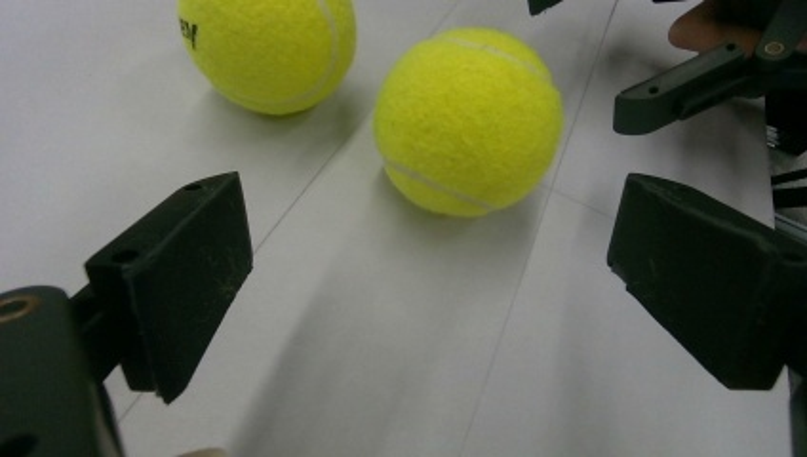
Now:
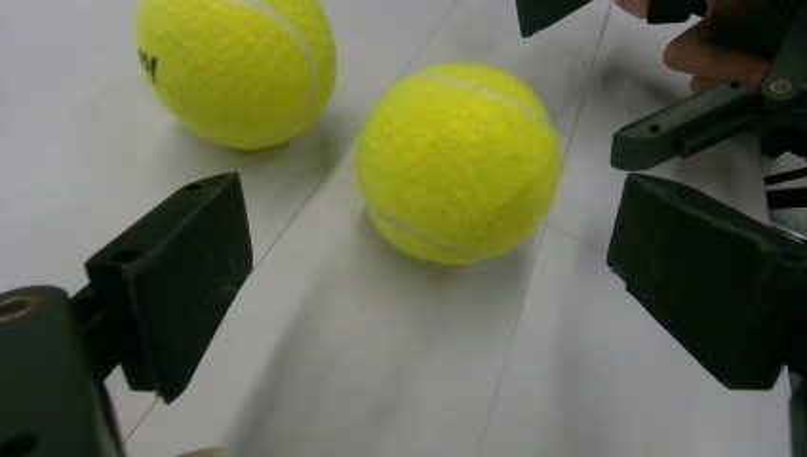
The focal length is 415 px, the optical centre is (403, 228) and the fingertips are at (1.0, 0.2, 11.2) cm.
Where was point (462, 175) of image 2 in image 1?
[470, 124]
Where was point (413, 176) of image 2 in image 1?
[426, 126]
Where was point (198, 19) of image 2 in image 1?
out of view
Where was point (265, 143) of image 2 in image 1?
[291, 108]
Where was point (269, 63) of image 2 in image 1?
[296, 29]
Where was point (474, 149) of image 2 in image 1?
[481, 100]
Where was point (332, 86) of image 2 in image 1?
[352, 55]
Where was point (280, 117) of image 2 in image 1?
[305, 80]
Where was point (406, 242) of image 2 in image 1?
[419, 193]
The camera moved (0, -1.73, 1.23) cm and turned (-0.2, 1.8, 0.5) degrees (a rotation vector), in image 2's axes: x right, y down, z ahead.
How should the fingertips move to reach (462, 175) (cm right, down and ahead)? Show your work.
In image 1: (470, 124)
Lens distortion: small
Corrected for the turn = (470, 124) rotated by (0.2, -1.8, -0.5) degrees = (456, 122)
Disparity in y = 122 - 175 = -53 px
Pixels from centre = 122 - 228 = -106 px
Depth = (focal length × move down - pixels from centre × move ahead) / disparity = (415 × (-1.73) - (-106) × 1.23) / (-53) = (-717.95 - (-130.38)) / (-53) = -587.57 / (-53) = 11.1 cm
Right of the camera = (x - centre x) × depth / focal length = (462 - 403) × 11.1 / 415 = 1.6 cm
Down from the camera = (y - centre y) × depth / focal length = (175 - 228) × 11.1 / 415 = -1.4 cm
From the fingertips = (right, down, depth) - fingertips = (1.6, -1.4, 11.1) - (1.0, 0.2, 11.2) = (0.6, -1.6, -0.1) cm
Between the fingers? maybe
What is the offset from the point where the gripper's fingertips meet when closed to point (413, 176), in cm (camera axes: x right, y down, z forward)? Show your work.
In image 1: (426, 126)
Lens distortion: small
Corrected for the turn = (426, 126) rotated by (0.2, -1.8, -0.5) degrees = (412, 124)
Disparity in y = 124 - 176 = -52 px
Pixels from centre = 124 - 228 = -104 px
Depth = (focal length × move down - pixels from centre × move ahead) / disparity = (415 × (-1.73) - (-104) × 1.23) / (-52) = (-717.95 - (-127.92)) / (-52) = -590.03 / (-52) = 11.3 cm
Right of the camera = (x - centre x) × depth / focal length = (413 - 403) × 11.3 / 415 = 0.3 cm
Down from the camera = (y - centre y) × depth / focal length = (176 - 228) × 11.3 / 415 = -1.4 cm
From the fingertips = (right, down, depth) - fingertips = (0.3, -1.4, 11.3) - (1.0, 0.2, 11.2) = (-0.7, -1.6, 0.1) cm
Between the fingers? maybe
